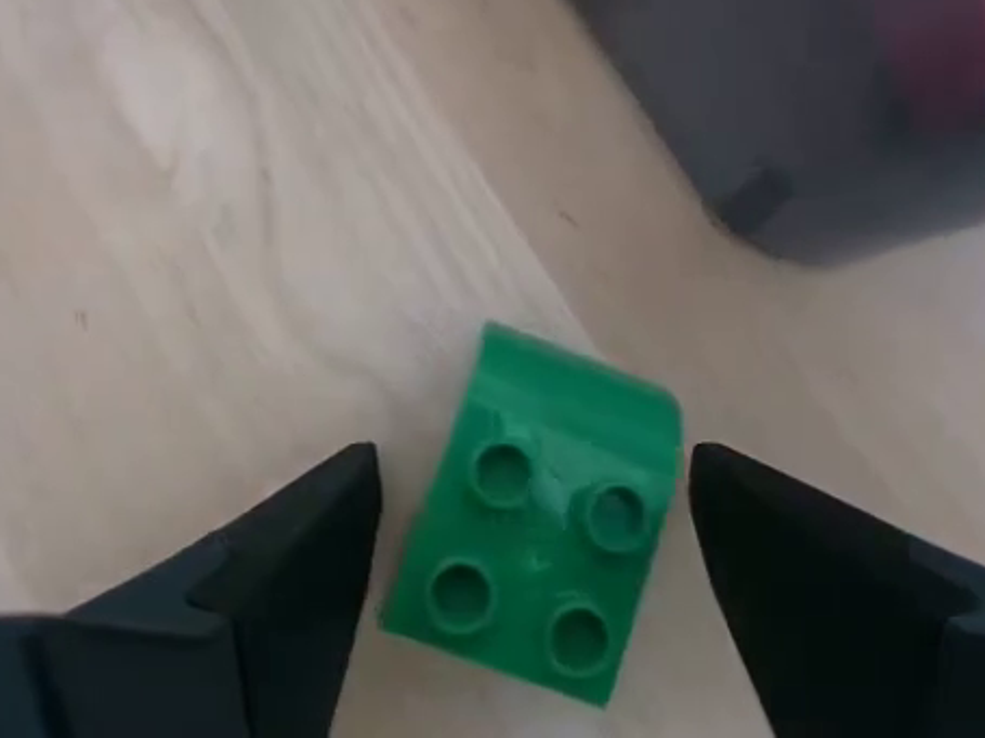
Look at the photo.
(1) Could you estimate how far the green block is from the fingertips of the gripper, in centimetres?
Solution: 2.3 cm
